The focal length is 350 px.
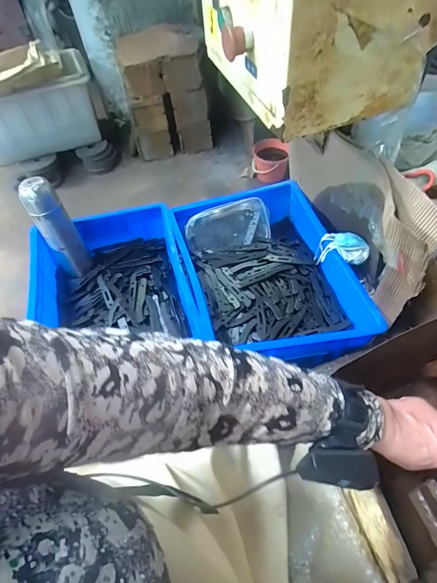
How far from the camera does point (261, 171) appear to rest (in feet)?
6.82

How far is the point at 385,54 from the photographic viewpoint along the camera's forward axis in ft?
1.32

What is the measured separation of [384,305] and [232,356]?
16.79 inches

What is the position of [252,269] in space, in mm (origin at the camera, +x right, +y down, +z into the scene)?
(75, -48, 760)

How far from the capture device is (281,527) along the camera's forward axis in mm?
519

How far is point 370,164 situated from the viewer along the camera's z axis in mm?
563

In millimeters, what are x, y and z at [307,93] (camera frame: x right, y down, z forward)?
(106, -235, 415)

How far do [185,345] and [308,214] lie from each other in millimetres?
634

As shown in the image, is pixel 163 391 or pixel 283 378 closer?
pixel 163 391

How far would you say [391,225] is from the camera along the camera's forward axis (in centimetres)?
49.8

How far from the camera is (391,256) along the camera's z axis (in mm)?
536

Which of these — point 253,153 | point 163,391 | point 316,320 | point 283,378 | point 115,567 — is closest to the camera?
point 115,567

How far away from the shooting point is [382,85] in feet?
1.44

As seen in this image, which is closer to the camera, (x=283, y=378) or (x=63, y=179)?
(x=283, y=378)

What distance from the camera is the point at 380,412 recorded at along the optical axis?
1.170 ft

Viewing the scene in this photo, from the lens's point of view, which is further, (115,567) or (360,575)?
(360,575)

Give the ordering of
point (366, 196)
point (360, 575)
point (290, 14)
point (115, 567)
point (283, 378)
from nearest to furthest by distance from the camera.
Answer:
point (115, 567)
point (283, 378)
point (290, 14)
point (360, 575)
point (366, 196)

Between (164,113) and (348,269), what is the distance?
184.9 cm

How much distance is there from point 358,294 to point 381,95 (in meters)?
0.33

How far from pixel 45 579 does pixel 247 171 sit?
221.7 centimetres

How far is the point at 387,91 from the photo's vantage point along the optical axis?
0.45 metres

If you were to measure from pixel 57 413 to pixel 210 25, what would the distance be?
24.44 inches

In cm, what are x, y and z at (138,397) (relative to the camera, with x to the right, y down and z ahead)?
(-4.8, 6.3, 20.8)
